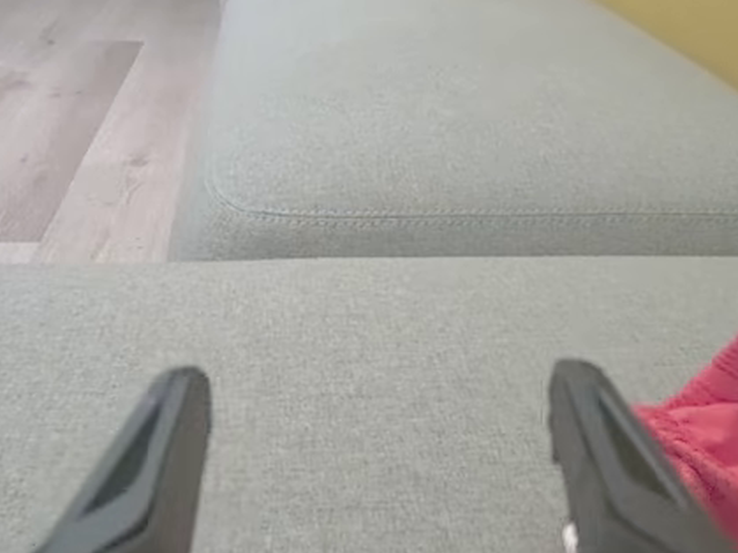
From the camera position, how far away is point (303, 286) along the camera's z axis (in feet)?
1.438

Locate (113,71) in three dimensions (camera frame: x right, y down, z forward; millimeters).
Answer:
(-621, -499, 2119)

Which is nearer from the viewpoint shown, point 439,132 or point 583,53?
point 439,132

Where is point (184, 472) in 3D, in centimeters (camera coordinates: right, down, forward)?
(-2.0, 2.1, 9.1)

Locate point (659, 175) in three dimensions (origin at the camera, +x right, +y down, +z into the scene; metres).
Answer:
(0.222, -0.077, 0.658)

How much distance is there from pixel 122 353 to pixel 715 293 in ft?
0.948

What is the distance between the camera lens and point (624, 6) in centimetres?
130.8

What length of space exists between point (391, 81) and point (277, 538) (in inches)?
22.51

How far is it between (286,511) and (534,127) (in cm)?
49.1

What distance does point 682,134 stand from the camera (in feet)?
2.334

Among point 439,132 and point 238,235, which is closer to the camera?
point 238,235

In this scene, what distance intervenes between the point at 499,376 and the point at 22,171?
1.366m

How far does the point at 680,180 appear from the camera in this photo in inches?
25.90

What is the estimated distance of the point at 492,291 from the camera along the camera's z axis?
0.436 metres

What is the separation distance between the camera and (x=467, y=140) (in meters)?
0.681

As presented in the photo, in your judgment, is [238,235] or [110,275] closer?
[110,275]

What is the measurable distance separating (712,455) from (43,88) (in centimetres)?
195.8

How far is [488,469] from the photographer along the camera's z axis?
30.0 centimetres

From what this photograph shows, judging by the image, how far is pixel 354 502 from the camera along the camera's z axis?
28.5 cm

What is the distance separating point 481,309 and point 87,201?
114.7 cm

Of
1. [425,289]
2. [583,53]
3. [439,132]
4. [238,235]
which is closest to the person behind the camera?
[425,289]

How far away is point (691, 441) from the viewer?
257 millimetres

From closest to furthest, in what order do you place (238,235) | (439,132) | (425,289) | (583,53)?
(425,289) < (238,235) < (439,132) < (583,53)
